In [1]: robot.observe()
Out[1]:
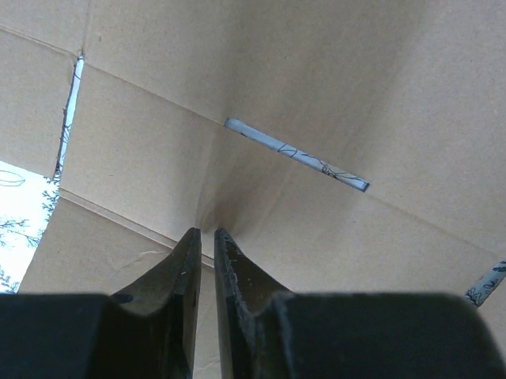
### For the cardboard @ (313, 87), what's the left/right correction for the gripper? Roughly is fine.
Right 4 cm.

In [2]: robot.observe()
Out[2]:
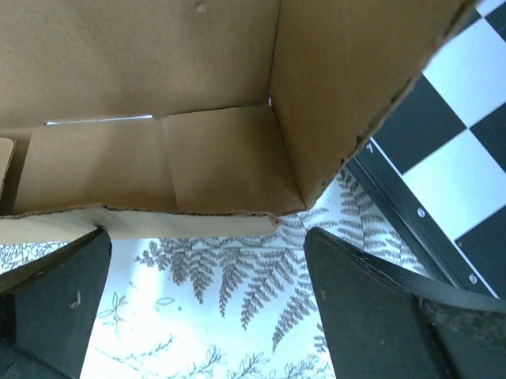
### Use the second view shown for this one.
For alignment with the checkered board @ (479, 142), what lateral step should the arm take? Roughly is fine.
Right 12 cm.

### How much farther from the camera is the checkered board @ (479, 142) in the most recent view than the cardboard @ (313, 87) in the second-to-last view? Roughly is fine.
3 cm.

